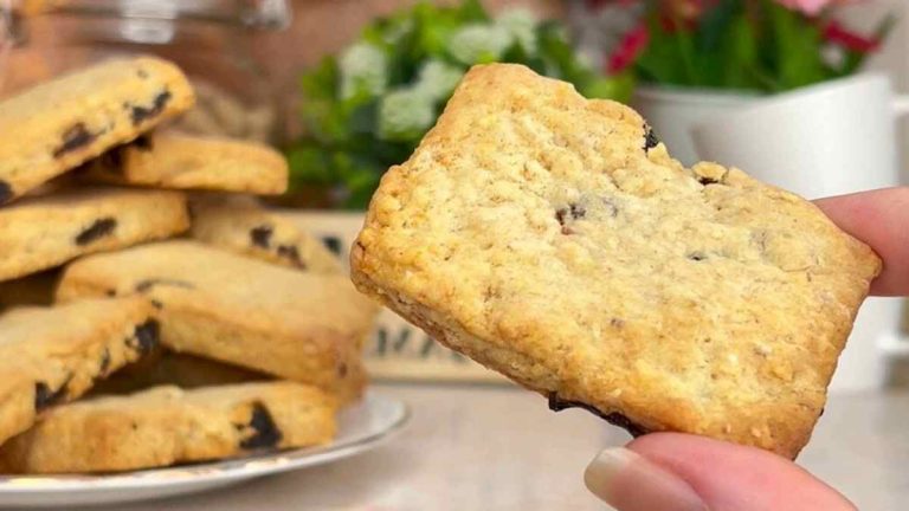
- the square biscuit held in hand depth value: 10 inches
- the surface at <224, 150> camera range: 13 inches
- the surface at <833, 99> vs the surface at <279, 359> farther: The surface at <833, 99>
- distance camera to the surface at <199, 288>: 13 inches
